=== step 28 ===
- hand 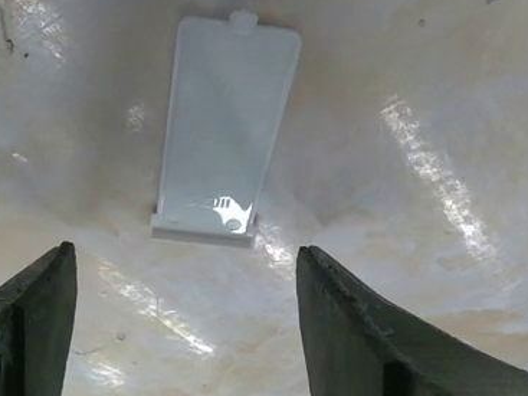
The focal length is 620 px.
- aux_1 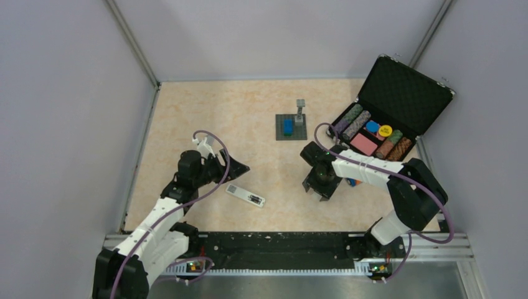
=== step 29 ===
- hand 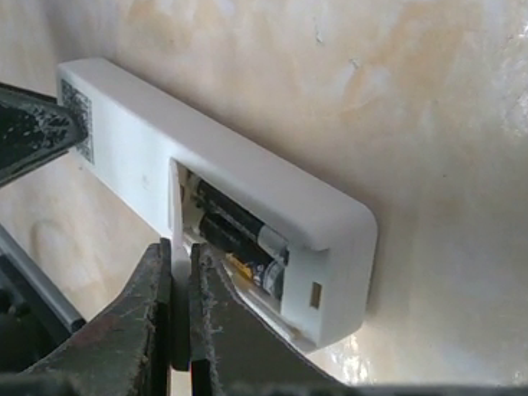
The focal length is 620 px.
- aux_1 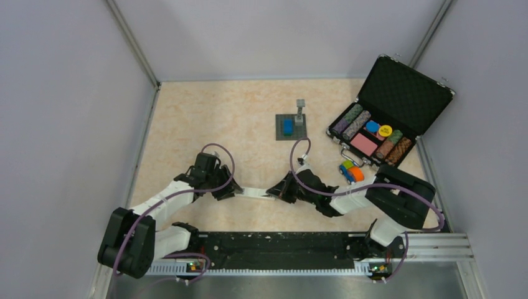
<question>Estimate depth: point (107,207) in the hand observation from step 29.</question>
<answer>0.279 metres</answer>
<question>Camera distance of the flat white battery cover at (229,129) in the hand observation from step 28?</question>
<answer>0.136 metres</answer>
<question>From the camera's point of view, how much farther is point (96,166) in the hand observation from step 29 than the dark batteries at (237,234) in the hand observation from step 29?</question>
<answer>0.063 metres</answer>
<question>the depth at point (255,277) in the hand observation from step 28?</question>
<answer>0.173 metres</answer>
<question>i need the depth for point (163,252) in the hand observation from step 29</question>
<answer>0.135 metres</answer>
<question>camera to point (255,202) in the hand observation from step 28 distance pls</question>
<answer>0.152 metres</answer>
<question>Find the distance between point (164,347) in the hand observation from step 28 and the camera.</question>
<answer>0.198 metres</answer>
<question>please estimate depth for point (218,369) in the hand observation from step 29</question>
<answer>0.078 metres</answer>
